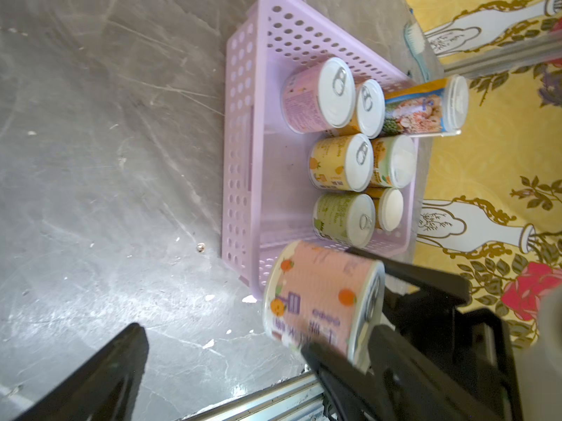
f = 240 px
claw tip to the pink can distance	63 mm.
